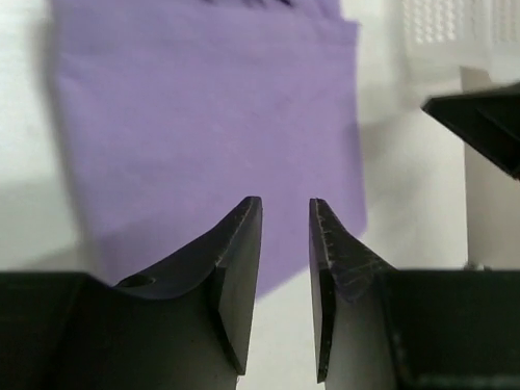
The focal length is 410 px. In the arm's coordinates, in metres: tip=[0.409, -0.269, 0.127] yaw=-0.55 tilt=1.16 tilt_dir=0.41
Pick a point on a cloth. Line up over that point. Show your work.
Cloth: pixel (206, 78)
Where the gripper would land: (120, 186)
Offset right in the picture: about 0.057 m
Offset up in the picture: about 0.066 m
Picture right, in the arm's axes = (cos(yaw), sin(yaw)) = (cos(-0.55), sin(-0.55)) = (0.853, -0.523)
Picture up, in the arm's axes = (-sin(yaw), cos(yaw)) = (0.523, 0.853)
Move = offset right * picture right + offset up * picture up = 0.057 * (0.853, -0.523) + 0.066 * (0.523, 0.853) = (0.083, 0.026) m
Goal = tip + move = (0.409, -0.269) + (0.083, 0.026) = (0.492, -0.243) m
Length of the move = sqrt(0.083^2 + 0.026^2) = 0.087 m
Already lined up (within 0.02 m)? 0.087 >= 0.02, so no
